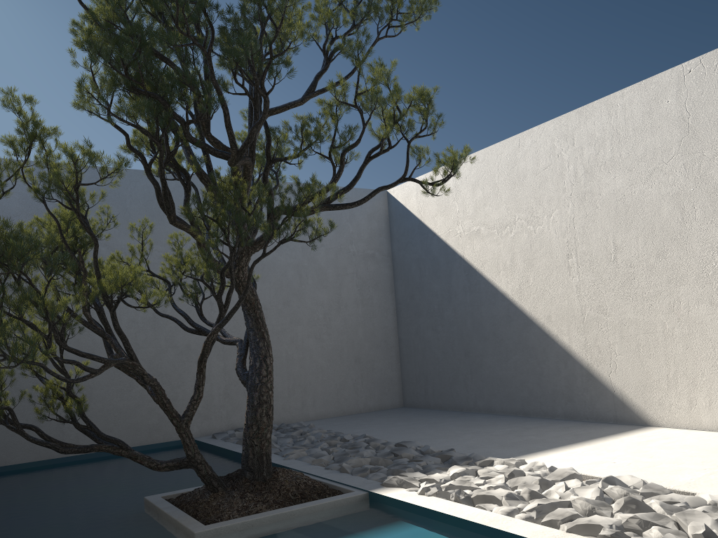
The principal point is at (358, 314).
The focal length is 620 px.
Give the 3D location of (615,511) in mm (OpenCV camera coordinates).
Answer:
(1142, 879, 2755)

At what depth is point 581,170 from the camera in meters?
5.44

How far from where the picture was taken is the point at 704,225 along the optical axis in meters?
4.57

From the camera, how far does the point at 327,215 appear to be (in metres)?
7.41

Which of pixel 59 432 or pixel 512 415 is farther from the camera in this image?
pixel 512 415

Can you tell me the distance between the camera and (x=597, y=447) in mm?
4272

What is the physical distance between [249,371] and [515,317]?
336 centimetres

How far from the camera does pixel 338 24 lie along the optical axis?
3.56 meters

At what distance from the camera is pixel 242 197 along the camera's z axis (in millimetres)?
3440

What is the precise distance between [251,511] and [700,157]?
4.00 m

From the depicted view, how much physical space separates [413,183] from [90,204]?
359cm

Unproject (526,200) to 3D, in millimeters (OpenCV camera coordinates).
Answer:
(1618, -1092, 5974)

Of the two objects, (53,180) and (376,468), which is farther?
(376,468)

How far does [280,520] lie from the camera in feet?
10.6

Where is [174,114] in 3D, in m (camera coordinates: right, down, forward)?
(-0.82, -0.88, 2.74)

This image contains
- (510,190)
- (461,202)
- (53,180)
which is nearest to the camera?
(53,180)

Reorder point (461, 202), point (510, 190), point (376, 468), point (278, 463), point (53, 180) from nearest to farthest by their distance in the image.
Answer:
point (53, 180) < point (376, 468) < point (278, 463) < point (510, 190) < point (461, 202)

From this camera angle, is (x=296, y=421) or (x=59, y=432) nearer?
(x=59, y=432)

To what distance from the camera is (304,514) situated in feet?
10.9

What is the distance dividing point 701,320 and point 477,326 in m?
2.38

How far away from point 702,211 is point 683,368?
1.18m

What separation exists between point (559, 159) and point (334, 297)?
2988 mm

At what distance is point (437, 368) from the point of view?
7187mm
